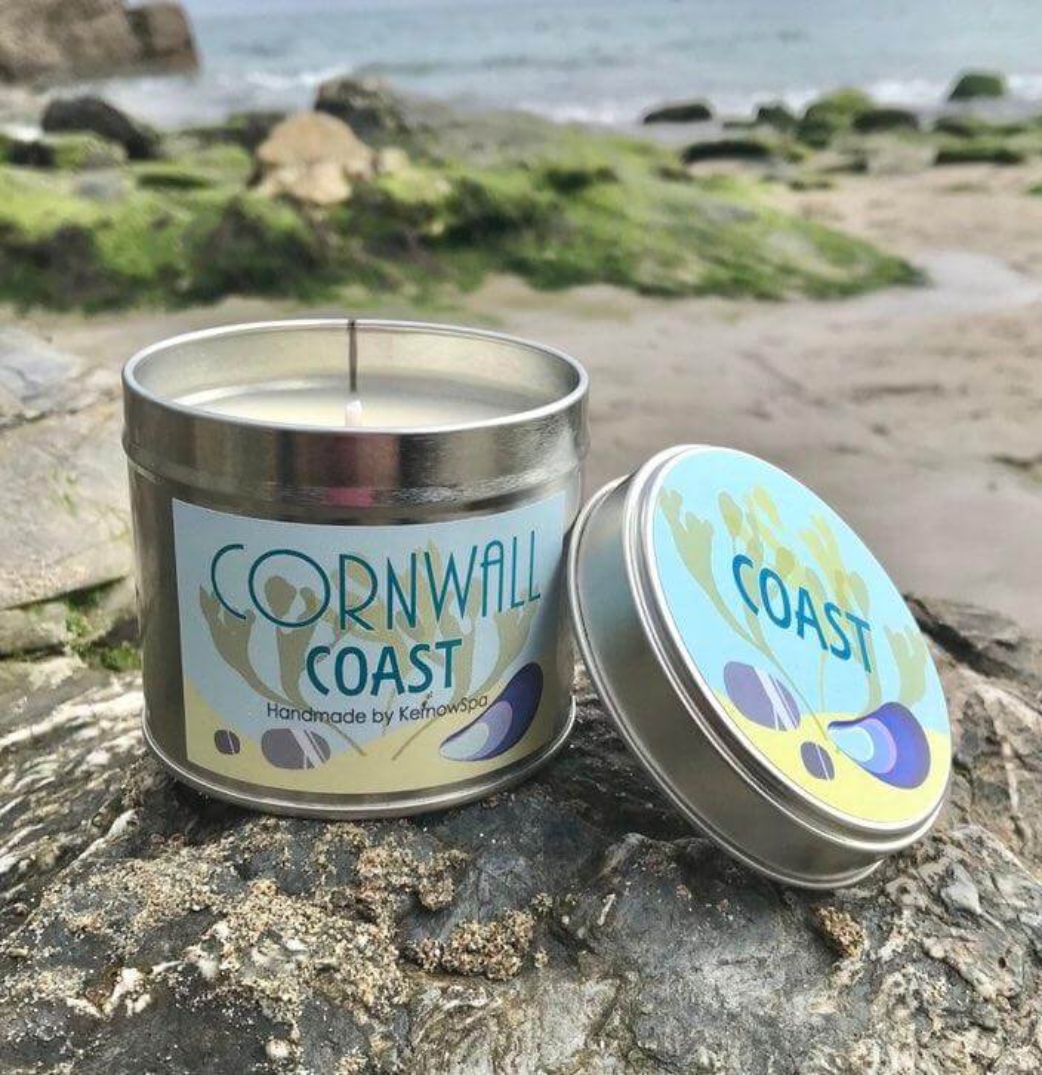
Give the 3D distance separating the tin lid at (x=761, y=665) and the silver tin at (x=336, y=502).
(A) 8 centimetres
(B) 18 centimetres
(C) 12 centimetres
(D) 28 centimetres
A
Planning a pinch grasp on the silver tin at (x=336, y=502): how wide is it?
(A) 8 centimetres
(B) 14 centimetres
A
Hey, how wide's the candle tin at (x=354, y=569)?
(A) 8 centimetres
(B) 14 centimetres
A
